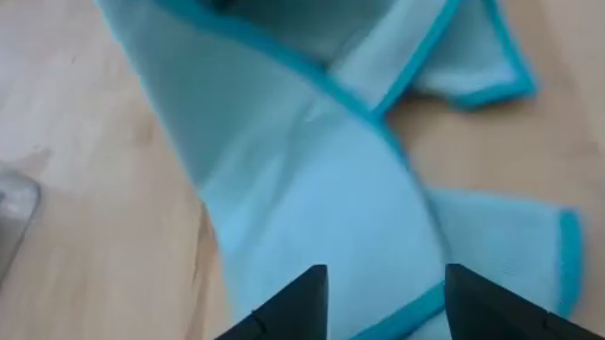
[request] State whether the light blue towel at <271, 87> appears left or right of the gripper. Answer in a sentence.
[reply] To grasp the light blue towel at <271, 87>, the jaws have to slide left.
[request] how far is the light blue towel at <271, 87> off the gripper line vertically in the hand cam
In millimetres, please. Answer in a sentence.
[reply] Looking through the wrist camera, the vertical separation between the gripper's forward line and the light blue towel at <271, 87> is 51 mm up.
[request] Along the approach direction, how far is the light blue towel at <271, 87> past the fingertips? In millimetres, please. Answer in a sentence.
[reply] The fingertips would draw level with the light blue towel at <271, 87> after a forward move of 106 mm.
